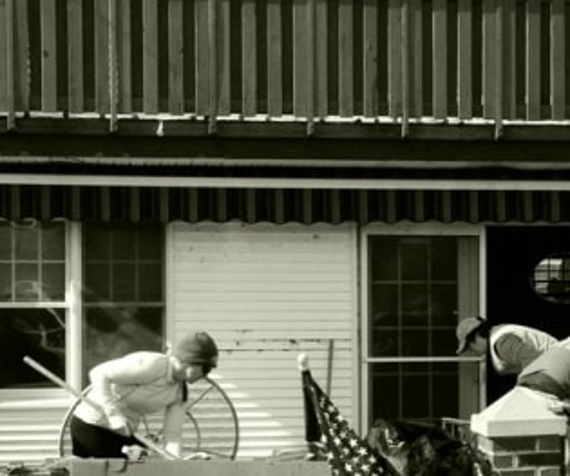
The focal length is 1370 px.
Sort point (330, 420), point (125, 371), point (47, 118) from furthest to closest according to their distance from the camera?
1. point (47, 118)
2. point (125, 371)
3. point (330, 420)

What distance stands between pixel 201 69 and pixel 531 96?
2.75 meters

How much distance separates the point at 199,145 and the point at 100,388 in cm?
389

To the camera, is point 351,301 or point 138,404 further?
point 351,301

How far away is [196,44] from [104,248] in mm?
1995

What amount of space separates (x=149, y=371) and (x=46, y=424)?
4.42 m

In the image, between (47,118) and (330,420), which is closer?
(330,420)

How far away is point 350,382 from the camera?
39.6 ft

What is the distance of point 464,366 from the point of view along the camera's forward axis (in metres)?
12.2

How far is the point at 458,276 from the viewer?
40.1 ft

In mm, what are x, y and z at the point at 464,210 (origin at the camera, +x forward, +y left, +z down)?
(11817, -1551, -237)

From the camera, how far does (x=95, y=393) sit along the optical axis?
787 centimetres

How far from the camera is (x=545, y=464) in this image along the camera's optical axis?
6490 millimetres

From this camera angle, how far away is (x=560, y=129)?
11446 mm

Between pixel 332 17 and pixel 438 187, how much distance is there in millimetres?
1718

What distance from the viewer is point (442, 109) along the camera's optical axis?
37.3ft

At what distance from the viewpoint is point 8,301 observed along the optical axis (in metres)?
11.9

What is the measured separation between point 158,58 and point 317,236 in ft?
6.89

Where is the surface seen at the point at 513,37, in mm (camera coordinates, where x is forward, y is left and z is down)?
(11451, -1916, -1693)

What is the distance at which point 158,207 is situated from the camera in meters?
11.7

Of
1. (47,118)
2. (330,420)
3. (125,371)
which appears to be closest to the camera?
(330,420)

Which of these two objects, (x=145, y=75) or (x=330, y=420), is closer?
(x=330, y=420)

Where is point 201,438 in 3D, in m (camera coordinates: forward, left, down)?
(11.87, 0.71, 1.72)
